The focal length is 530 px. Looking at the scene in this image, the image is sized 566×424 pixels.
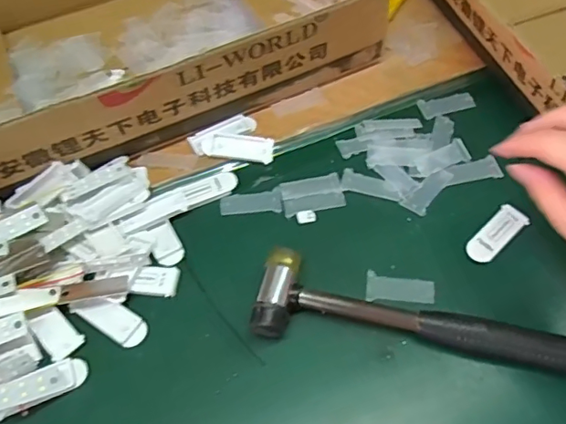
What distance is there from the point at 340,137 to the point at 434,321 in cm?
18.2

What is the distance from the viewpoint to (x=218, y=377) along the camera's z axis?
1.168 feet

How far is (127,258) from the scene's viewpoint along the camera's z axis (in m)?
0.385

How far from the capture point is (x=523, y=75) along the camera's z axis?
425 mm

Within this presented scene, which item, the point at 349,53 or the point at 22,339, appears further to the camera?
the point at 349,53

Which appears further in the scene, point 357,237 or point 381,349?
point 357,237

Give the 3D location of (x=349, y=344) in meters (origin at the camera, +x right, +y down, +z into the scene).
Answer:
(0.045, 0.088, 0.356)

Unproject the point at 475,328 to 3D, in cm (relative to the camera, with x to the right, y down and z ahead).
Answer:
(12.5, 7.6, 34.1)

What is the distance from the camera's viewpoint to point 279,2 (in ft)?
1.649

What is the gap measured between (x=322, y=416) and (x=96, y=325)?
166 millimetres

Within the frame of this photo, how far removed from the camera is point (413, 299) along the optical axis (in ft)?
1.222

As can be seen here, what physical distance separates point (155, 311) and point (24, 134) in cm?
15.3

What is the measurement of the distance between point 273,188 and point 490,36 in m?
0.229

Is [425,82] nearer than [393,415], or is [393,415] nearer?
[393,415]

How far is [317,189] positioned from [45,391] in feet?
0.766

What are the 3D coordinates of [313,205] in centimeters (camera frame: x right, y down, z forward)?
(2.5, -0.5, 42.0)

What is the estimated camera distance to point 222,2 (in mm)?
536

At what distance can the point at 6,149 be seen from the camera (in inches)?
15.03

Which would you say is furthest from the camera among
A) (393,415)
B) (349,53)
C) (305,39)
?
(349,53)

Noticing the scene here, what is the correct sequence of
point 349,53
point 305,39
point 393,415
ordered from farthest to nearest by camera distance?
point 349,53 → point 305,39 → point 393,415

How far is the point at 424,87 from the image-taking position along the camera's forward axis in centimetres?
48.0

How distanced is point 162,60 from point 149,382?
0.960 feet

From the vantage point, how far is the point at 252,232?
412 millimetres
